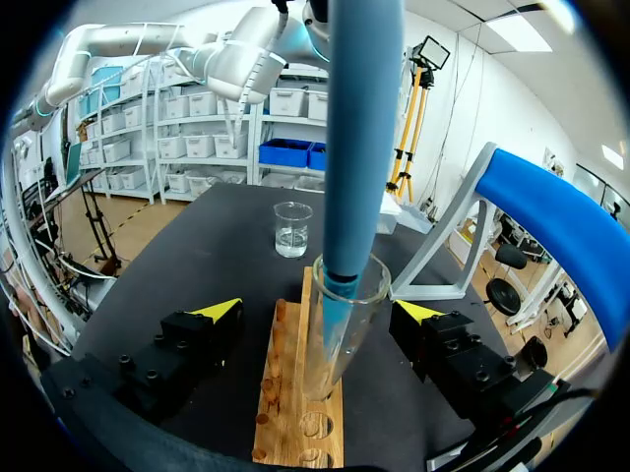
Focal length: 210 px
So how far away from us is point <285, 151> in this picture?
62.8 inches
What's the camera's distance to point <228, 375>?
6.9 inches
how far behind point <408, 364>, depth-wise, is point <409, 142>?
69.4 inches
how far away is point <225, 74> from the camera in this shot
7.7 inches
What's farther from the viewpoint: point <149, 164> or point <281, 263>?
point <149, 164>
